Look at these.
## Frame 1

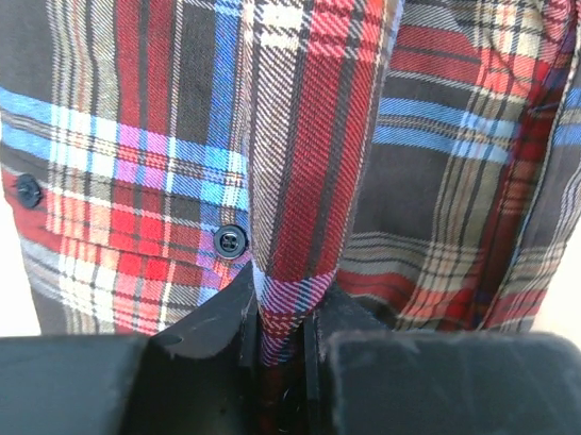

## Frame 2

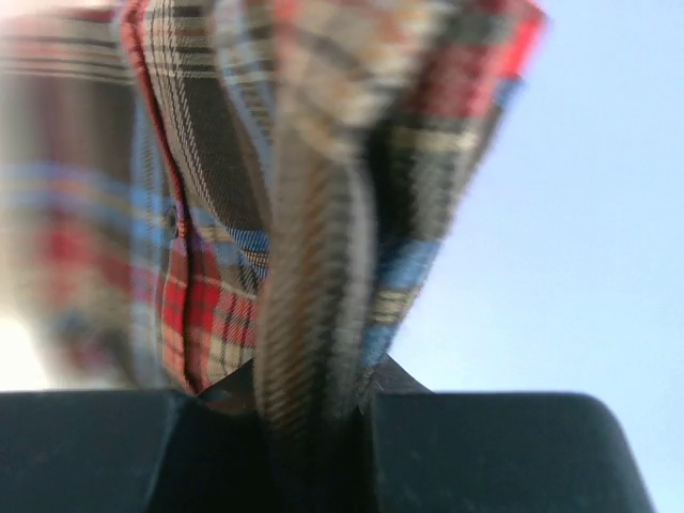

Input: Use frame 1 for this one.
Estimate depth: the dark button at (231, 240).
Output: 169 mm.
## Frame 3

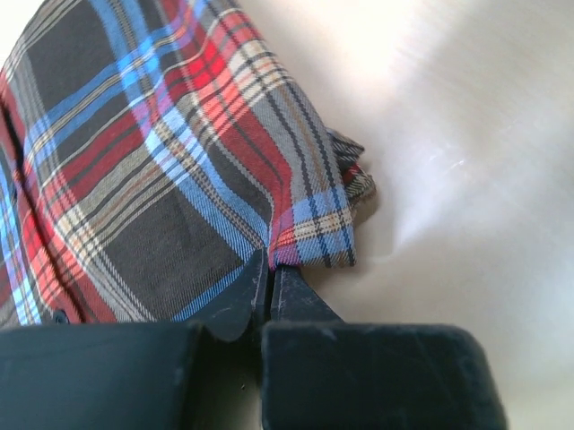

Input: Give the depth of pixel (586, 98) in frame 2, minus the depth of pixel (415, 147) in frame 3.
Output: 143 mm.
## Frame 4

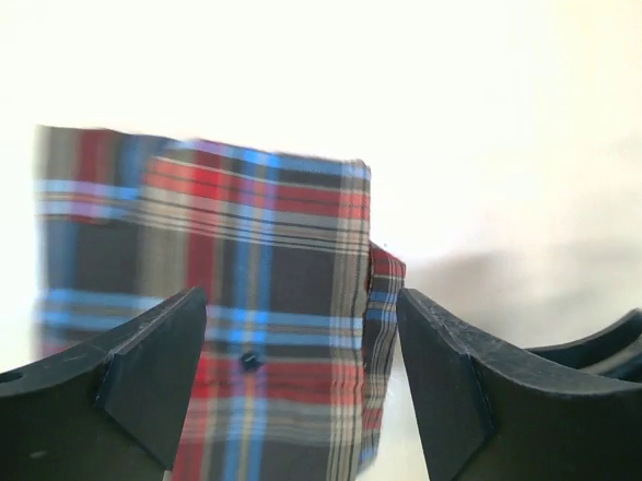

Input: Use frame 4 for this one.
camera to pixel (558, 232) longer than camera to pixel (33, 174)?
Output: Yes.
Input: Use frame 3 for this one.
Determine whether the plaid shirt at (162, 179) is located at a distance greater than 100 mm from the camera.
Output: Yes.
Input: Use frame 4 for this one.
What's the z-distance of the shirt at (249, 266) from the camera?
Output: 288 mm.
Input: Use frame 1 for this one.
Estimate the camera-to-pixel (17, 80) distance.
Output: 158 mm.
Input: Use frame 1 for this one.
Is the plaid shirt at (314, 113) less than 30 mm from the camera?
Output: No.
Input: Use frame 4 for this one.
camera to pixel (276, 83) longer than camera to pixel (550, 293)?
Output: No.
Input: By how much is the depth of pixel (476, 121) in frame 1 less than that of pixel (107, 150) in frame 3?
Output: 35 mm.
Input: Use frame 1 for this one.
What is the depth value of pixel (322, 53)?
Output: 68 mm.
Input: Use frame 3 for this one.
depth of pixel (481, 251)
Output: 125 mm.
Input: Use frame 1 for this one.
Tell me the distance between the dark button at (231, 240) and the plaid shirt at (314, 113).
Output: 105 mm.
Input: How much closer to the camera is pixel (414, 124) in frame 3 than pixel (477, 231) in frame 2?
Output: 218 mm.
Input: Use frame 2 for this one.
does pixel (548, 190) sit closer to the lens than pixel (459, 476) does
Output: No.
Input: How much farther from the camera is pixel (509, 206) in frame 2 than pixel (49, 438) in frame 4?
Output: 267 mm.
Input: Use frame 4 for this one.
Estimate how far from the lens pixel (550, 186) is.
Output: 402 mm.
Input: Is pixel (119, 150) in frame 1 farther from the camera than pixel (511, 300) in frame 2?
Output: No.
